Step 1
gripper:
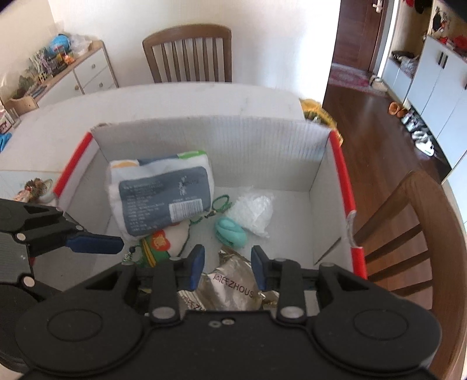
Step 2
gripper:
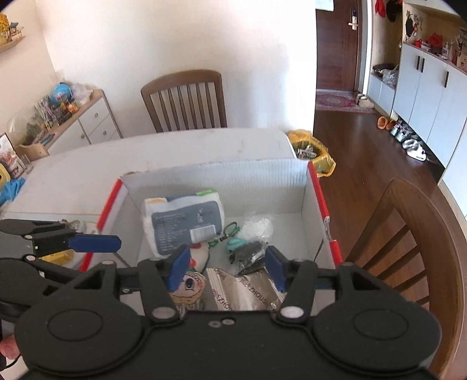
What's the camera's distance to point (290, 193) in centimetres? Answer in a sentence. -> The distance from the camera to point (290, 193) comes out to 31.0cm.
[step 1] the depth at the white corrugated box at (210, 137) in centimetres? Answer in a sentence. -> The scene depth at the white corrugated box at (210, 137) is 22.1cm.
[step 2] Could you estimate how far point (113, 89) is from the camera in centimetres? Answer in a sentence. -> Looking through the camera, point (113, 89) is about 108.4cm away.
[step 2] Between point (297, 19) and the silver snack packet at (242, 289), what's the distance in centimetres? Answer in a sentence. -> Measured in 3D, the distance from point (297, 19) to the silver snack packet at (242, 289) is 117.2cm.
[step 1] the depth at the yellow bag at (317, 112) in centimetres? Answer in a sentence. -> The photo places the yellow bag at (317, 112) at a depth of 105.9cm.
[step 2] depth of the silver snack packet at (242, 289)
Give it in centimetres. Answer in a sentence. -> The silver snack packet at (242, 289) lies at roughly 22.5cm from the camera.
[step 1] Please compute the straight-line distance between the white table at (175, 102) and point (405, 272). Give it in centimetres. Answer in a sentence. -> distance from the white table at (175, 102) to point (405, 272) is roughly 127.9cm
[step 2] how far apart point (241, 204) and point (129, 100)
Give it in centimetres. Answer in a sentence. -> Point (129, 100) lies at a distance from point (241, 204) of about 121.4cm.
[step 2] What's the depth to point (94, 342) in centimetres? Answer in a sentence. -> The distance from the camera to point (94, 342) is 3.6cm.
